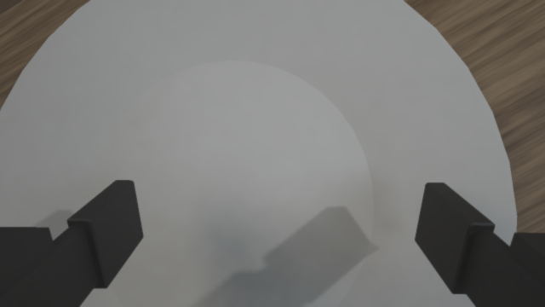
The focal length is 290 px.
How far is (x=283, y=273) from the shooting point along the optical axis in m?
0.134

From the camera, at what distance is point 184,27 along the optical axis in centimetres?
14.8

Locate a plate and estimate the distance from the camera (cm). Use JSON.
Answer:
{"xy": [255, 147], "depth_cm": 14.3}

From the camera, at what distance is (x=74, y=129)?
0.492 ft

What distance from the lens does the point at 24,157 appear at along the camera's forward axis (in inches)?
5.80

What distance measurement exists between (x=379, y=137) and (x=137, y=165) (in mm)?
119

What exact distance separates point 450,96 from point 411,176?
3.7 cm

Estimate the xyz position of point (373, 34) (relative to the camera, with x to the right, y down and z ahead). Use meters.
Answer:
(0.046, -0.054, 0.133)

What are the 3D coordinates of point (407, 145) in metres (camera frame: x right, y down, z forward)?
(0.059, -0.004, 0.129)

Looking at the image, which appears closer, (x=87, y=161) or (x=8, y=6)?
(x=87, y=161)

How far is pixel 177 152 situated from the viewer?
0.147 metres

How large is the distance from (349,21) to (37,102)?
6.28 inches

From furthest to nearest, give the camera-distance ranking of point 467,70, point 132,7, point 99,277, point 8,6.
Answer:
1. point 8,6
2. point 132,7
3. point 467,70
4. point 99,277

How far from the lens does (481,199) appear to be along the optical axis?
0.119 meters

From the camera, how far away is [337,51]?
13.7cm

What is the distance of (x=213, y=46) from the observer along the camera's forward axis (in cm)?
14.9

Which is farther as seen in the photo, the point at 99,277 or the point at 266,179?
the point at 266,179
